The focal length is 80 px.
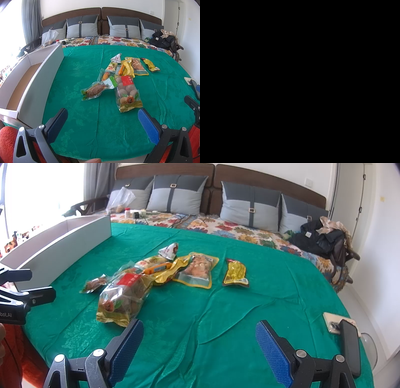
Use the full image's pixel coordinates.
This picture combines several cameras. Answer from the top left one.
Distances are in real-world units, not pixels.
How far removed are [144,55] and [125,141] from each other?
537mm

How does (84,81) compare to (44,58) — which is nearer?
(84,81)

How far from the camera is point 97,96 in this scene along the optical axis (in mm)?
247

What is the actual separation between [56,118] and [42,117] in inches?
7.71

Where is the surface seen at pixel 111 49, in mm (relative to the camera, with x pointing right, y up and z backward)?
(85, 232, -567)

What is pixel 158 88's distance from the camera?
0.279 meters

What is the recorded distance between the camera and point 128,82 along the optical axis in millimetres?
233

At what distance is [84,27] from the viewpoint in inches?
44.34

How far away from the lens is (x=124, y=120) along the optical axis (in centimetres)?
20.1

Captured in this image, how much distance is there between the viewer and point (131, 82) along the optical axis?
230 millimetres

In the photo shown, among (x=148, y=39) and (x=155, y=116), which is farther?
(x=148, y=39)

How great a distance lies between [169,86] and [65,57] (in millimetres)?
626

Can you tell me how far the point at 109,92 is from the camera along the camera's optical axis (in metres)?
0.275

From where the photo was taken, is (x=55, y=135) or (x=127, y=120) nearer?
(x=55, y=135)

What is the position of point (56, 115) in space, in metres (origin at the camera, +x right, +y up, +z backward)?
(-0.052, -0.040, -0.083)

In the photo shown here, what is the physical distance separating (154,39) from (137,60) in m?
1.113

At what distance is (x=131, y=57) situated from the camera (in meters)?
0.429
